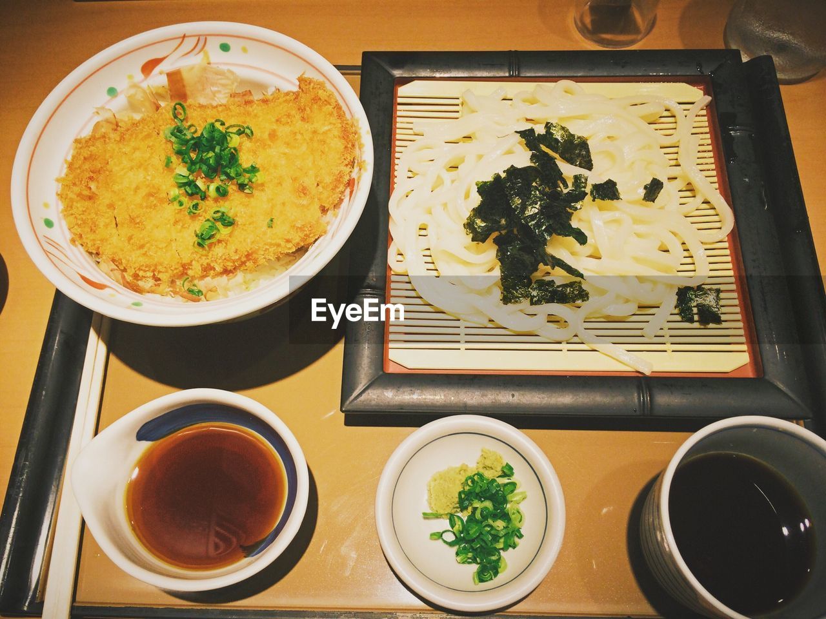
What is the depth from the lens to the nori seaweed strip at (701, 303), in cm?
37.3
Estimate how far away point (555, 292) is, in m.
0.376
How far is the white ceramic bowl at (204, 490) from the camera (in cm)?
32.2
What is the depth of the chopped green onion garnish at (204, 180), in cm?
35.6
